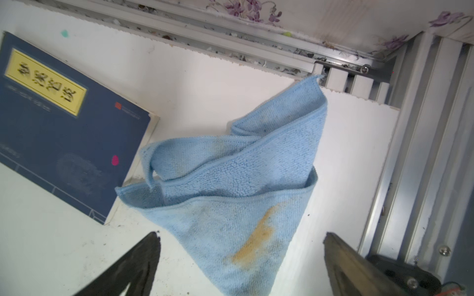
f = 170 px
In the direction the fingers point, how far is the blue microfibre cloth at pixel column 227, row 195 ahead of the jaws? -> Approx. 0.06m
Is the arm lined up on the blue microfibre cloth, give or take 0.01m? -> Nope
